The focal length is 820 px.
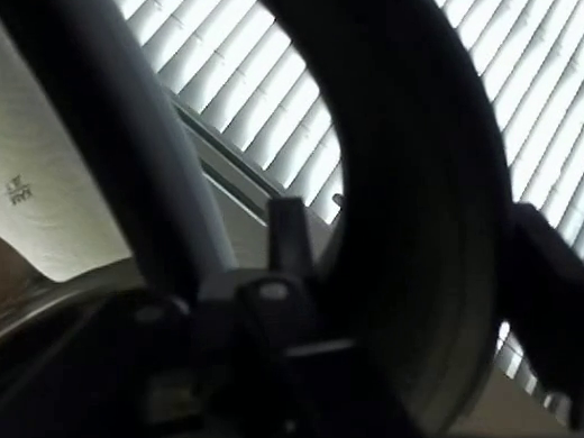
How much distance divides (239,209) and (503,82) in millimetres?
629

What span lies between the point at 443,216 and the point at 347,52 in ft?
0.107

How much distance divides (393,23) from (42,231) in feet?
0.912

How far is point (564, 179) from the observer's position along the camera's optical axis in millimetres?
1596

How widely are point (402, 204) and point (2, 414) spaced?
73 millimetres

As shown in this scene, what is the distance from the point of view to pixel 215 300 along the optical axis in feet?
0.418

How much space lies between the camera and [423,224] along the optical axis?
0.142 m

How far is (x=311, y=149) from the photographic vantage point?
133.2 centimetres

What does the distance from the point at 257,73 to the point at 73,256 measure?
97.4 centimetres

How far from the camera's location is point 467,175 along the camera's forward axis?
138 millimetres

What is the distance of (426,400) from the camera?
0.157 meters

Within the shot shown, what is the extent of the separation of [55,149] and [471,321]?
0.825 feet

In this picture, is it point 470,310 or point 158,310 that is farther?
point 470,310

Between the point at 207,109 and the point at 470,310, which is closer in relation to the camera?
the point at 470,310

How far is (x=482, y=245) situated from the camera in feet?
0.469

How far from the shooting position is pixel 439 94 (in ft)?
0.431

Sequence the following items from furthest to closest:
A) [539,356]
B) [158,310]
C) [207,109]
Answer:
1. [207,109]
2. [539,356]
3. [158,310]

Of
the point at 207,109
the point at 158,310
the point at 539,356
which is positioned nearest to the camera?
the point at 158,310

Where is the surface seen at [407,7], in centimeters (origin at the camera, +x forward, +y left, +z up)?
(12.7, -1.8, 3.3)

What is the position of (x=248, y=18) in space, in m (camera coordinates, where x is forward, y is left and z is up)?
(1.323, 0.071, 0.328)

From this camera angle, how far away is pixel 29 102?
34.9 cm

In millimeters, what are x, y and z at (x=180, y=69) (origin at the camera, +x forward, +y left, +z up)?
(1253, 173, 232)
